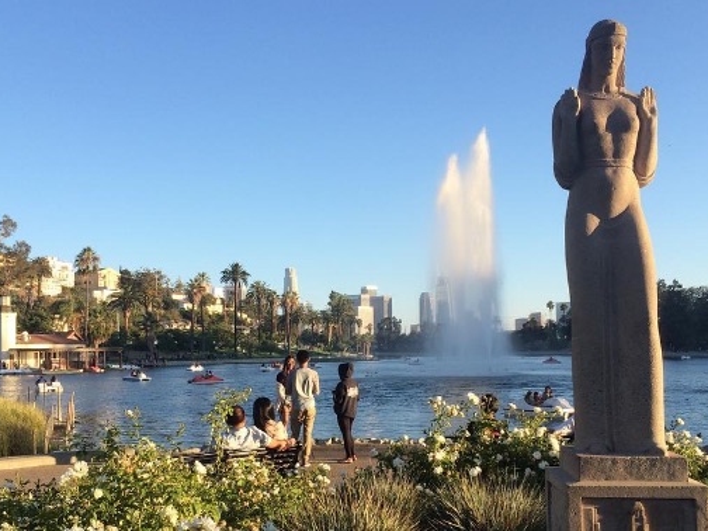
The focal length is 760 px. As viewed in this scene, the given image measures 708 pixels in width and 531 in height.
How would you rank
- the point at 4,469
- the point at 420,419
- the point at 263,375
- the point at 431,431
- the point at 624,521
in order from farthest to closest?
the point at 263,375, the point at 420,419, the point at 4,469, the point at 431,431, the point at 624,521

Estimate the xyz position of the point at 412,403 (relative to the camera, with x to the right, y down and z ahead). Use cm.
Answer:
(308, 732, 4015)

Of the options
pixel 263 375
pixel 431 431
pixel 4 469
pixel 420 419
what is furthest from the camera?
pixel 263 375

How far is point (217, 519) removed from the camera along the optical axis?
17.3 feet

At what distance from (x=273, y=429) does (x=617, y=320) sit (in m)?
6.04

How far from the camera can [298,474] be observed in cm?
731

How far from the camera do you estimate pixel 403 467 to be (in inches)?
311

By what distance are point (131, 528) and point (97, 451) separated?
1755mm

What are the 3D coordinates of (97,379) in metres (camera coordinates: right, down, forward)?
(-24.67, 11.02, 72.30)

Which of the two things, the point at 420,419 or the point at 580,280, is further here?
the point at 420,419

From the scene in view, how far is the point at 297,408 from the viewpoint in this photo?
11.7 meters

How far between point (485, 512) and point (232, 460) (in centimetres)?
225

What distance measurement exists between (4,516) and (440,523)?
3.39m

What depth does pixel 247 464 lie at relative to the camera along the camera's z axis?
6491mm

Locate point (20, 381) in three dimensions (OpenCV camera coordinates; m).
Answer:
(-29.68, 10.32, 66.67)

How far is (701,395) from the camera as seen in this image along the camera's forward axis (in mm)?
45576

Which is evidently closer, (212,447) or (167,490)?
(167,490)

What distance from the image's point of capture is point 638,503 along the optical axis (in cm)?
487

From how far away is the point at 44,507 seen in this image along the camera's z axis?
5.20 m

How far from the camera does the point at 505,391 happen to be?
49596 mm

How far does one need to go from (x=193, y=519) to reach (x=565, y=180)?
3540 millimetres

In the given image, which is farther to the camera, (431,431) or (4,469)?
(4,469)

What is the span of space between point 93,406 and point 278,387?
33283 mm
